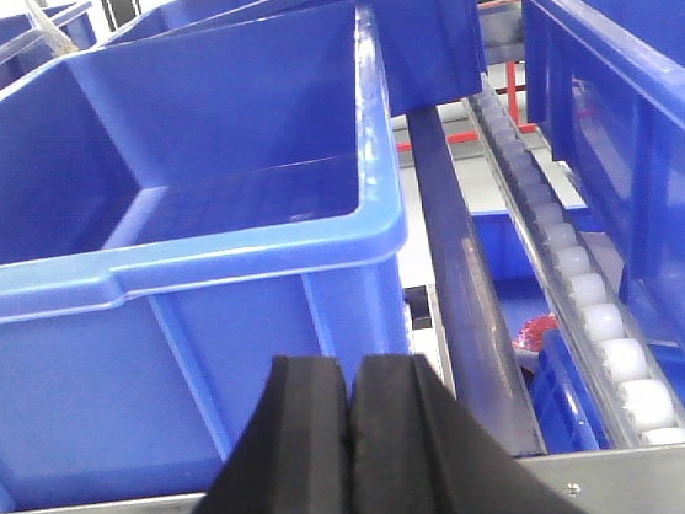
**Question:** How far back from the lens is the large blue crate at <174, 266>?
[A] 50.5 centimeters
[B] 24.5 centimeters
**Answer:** B

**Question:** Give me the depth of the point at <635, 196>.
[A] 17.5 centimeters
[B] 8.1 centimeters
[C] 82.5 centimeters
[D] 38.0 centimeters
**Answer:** D

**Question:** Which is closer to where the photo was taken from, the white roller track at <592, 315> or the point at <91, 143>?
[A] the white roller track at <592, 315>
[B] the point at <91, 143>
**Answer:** A

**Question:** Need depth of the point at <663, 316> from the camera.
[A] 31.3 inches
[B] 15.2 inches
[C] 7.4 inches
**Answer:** B

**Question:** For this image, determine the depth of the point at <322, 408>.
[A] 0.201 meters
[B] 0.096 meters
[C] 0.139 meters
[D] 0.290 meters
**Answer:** B

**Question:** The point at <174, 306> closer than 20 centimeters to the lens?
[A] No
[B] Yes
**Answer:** A

